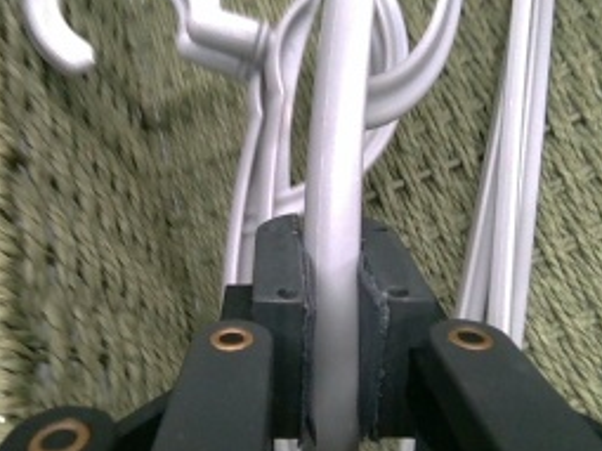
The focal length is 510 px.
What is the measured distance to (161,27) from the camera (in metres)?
0.266

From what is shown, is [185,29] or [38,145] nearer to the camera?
[38,145]

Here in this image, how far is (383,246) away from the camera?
9.5cm

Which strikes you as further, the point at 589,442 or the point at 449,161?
the point at 449,161

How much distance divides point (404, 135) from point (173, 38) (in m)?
0.130

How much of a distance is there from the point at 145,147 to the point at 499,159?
6.03 inches

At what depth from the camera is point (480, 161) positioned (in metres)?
0.215

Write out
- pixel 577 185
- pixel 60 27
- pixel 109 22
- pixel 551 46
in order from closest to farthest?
pixel 60 27 < pixel 577 185 < pixel 551 46 < pixel 109 22

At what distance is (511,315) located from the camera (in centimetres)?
19.0

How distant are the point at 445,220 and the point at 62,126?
0.145 m

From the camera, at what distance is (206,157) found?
238 mm

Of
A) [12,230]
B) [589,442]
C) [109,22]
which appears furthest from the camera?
[109,22]

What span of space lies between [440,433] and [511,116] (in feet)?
0.564

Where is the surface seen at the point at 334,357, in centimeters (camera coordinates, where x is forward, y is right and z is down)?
(8.6, 0.5, 2.2)

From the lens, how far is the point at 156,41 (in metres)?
0.264

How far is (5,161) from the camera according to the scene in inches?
4.60

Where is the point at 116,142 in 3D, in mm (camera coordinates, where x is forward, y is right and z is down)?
(201, -74, -33)

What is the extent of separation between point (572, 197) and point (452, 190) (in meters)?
0.044

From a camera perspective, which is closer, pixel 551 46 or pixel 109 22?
pixel 551 46

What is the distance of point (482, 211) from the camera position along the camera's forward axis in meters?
0.204

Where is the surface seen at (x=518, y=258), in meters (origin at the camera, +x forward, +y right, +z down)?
(0.196, 0.081, 0.012)

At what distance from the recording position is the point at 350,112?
0.303ft
